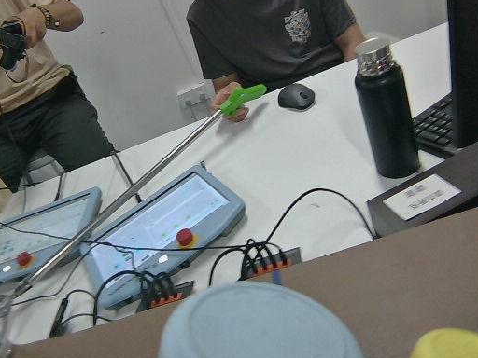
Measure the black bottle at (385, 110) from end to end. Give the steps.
Physical size ~ 21.4 cm
Edge pixels: (370, 39), (400, 176)
Size in the image = sqrt((400 - 370)**2 + (176 - 39)**2) = 140 px
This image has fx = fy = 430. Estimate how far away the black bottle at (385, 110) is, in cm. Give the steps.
Distance = focal length * physical size / size in the image = 430 * 21.4 / 140 = 65.7 cm
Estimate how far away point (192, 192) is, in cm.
84.1
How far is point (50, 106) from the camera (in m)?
1.524
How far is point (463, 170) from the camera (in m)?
0.524
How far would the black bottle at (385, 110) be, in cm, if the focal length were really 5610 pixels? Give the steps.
Distance = focal length * physical size / size in the image = 5610 * 21.4 / 140 = 857.5 cm
